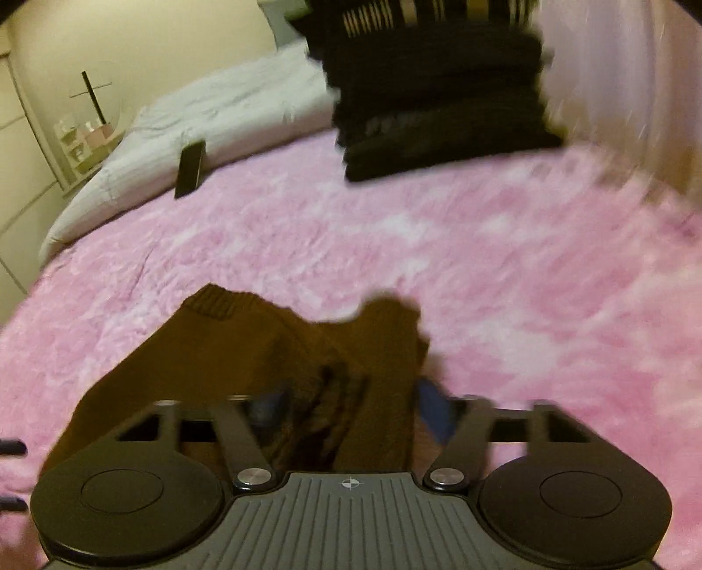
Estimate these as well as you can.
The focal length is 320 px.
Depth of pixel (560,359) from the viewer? Approximately 15.3 cm.
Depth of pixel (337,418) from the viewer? Approximately 14.6 cm.
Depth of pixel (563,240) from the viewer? Approximately 20.9 cm.
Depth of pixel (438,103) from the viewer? Approximately 41.6 cm.
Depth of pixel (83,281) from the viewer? Approximately 49.0 cm.
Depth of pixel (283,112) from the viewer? Approximately 68.0 cm.
